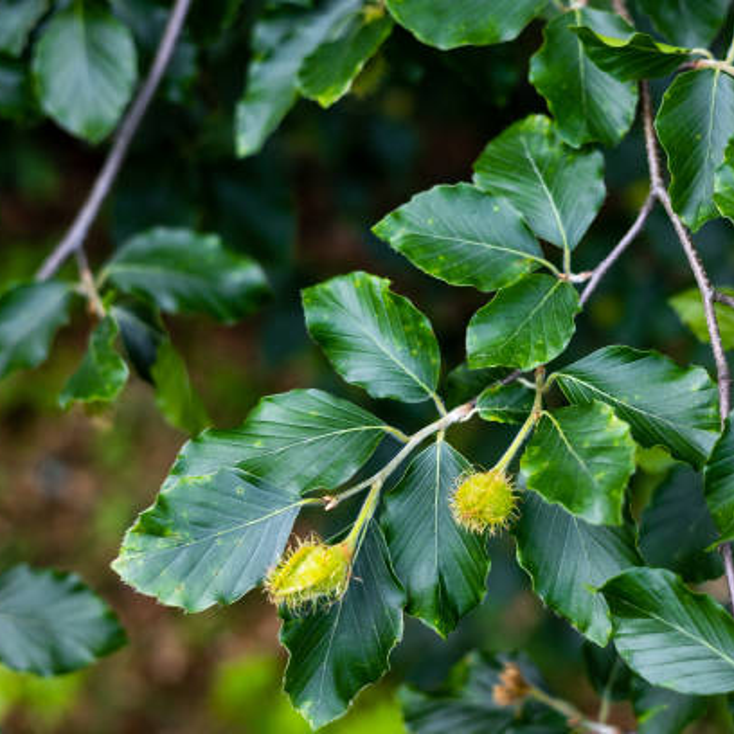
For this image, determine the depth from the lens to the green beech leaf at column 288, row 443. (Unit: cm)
36.4 centimeters.
